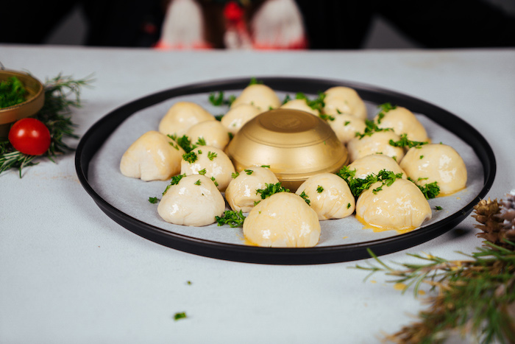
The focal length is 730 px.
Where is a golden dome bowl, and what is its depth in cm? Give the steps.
Location: (288, 146)
Endpoints: (231, 141), (346, 152)
Size in pixels = sqrt((346 - 231)^2 + (152 - 141)^2) = 116 px
Real size: about 9.3 cm
Depth = focal length * real size / size in pixels = 730 * 9.3 / 116 = 58.5 cm
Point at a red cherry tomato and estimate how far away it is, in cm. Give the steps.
Location: (30, 136)
Endpoints: (11, 129), (49, 144)
Size in pixels = sqrt((49 - 11)^2 + (144 - 129)^2) = 41 px
Real size: about 3.5 cm
Depth = focal length * real size / size in pixels = 730 * 3.5 / 41 = 62.3 cm
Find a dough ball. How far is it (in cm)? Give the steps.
Location: (282, 222)
Endpoints: (243, 222), (319, 224)
Size in pixels = sqrt((319 - 243)^2 + (224 - 222)^2) = 76 px
Real size: about 5.4 cm
Depth = focal length * real size / size in pixels = 730 * 5.4 / 76 = 51.9 cm
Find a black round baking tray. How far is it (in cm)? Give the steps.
Location: (284, 254)
Endpoints: (78, 174), (493, 177)
Size in pixels = sqrt((493 - 78)^2 + (177 - 174)^2) = 415 px
Real size: about 30.8 cm
Depth = focal length * real size / size in pixels = 730 * 30.8 / 415 = 54.2 cm
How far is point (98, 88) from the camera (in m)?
0.82
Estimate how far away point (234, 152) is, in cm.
60.8
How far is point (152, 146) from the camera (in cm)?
59.6
